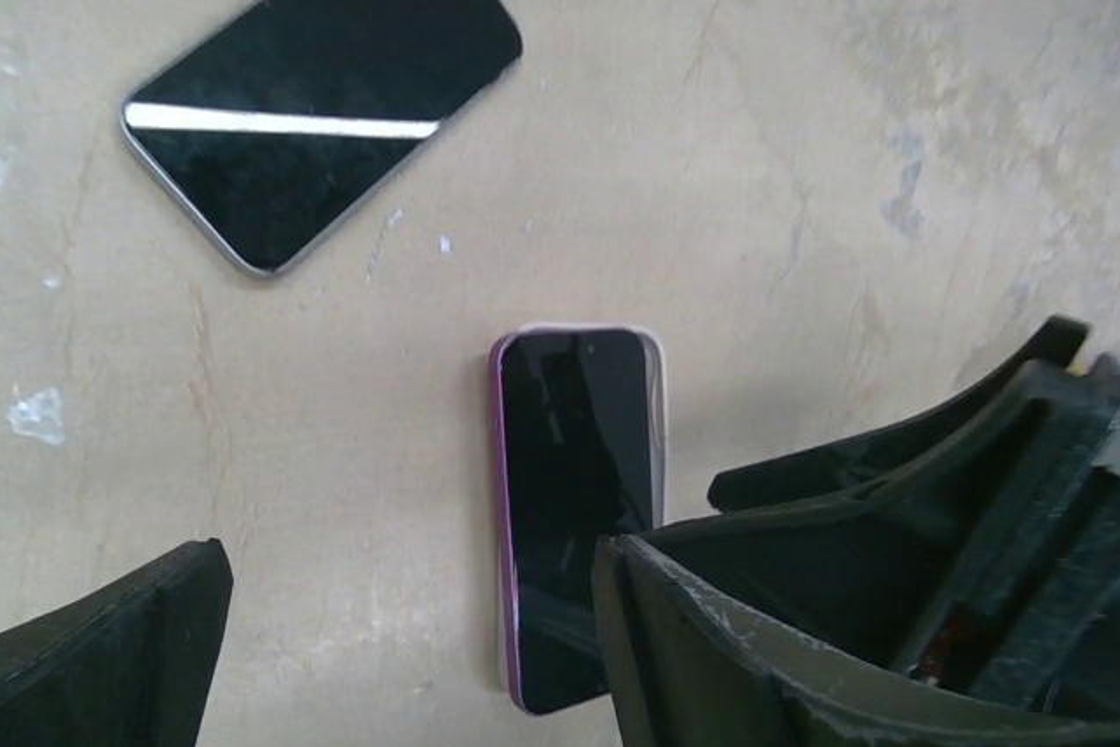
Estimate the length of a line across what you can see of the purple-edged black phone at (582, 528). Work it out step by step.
Actual span ~ 14.6 cm
Edges: (575, 327), (589, 699)
Apparent span = sqrt((589 - 575)**2 + (699 - 327)**2) = 372 px
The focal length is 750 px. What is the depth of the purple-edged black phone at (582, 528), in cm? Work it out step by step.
Distance = focal length * actual span / apparent span = 750 * 14.6 / 372 = 29.4 cm
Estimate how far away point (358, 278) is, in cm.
27.0
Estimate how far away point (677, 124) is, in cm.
32.9
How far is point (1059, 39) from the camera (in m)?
0.45
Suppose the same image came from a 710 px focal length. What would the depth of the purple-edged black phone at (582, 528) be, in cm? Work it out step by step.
Distance = focal length * actual span / apparent span = 710 * 14.6 / 372 = 27.9 cm
